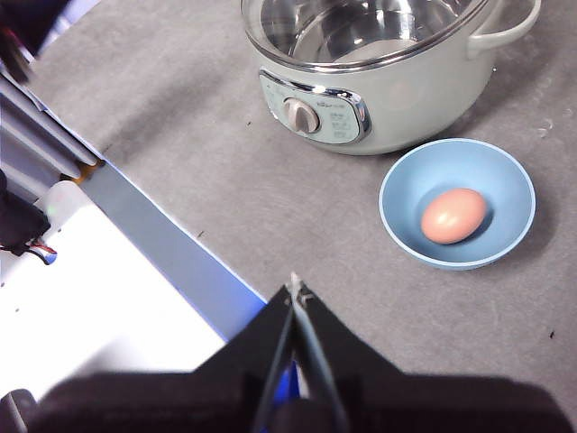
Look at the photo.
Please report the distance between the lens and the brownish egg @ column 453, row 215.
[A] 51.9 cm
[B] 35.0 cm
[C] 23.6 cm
B
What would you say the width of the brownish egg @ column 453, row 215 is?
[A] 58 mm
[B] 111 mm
A
